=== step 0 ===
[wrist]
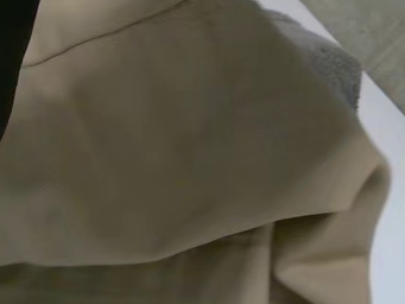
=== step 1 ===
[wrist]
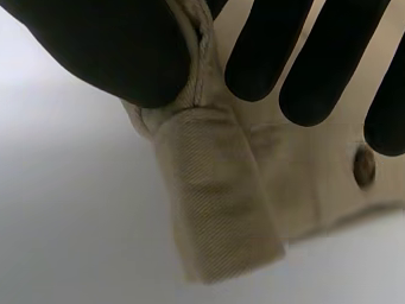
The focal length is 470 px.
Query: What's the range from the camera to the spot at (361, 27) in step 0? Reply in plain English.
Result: 27.5 in or so.
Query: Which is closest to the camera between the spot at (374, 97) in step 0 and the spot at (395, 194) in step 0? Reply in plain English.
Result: The spot at (395, 194) in step 0 sits closer.
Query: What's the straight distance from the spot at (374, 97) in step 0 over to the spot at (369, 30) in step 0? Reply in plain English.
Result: Looks like 5.3 in.
